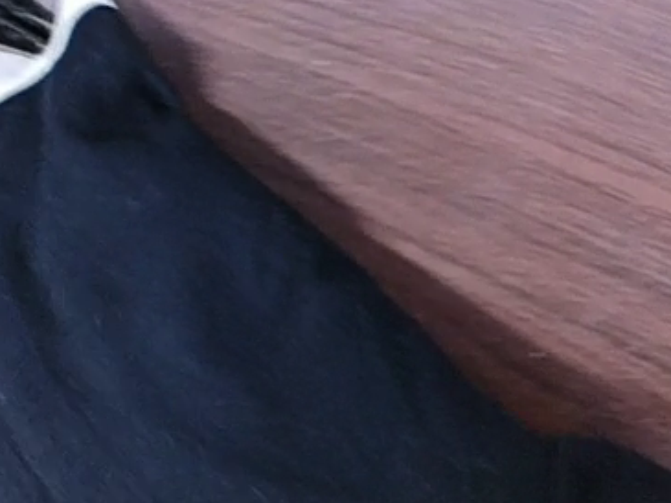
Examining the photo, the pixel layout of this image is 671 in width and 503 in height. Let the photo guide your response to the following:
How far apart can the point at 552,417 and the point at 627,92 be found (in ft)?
0.215

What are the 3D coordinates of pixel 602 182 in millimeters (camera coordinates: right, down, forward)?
(50, -13, 110)

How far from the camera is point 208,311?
122 mm

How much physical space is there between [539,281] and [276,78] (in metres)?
0.075

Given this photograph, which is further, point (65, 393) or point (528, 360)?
point (65, 393)

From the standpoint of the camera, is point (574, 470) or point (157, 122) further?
point (157, 122)

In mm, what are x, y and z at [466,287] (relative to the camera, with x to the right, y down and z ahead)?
(24, 7, 115)

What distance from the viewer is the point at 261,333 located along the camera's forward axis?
118 mm

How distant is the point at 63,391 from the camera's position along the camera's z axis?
13.2 centimetres

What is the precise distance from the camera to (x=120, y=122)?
0.462 ft

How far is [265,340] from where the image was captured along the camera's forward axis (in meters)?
0.117

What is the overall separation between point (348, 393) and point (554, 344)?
38mm

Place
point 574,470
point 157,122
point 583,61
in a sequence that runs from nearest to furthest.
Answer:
point 574,470, point 583,61, point 157,122

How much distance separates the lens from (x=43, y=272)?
0.140 metres

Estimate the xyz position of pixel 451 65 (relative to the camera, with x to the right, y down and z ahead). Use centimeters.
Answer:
(2.4, -3.9, 12.6)

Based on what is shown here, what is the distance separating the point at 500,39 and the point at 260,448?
3.78 inches

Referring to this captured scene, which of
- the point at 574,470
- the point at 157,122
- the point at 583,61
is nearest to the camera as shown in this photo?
the point at 574,470

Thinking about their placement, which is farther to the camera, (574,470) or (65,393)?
(65,393)

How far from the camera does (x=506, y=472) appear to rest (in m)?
0.099

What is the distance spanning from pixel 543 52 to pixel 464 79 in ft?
0.058

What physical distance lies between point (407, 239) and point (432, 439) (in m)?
0.039

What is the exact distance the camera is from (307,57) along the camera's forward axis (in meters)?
0.138

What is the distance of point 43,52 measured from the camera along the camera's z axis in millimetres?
157
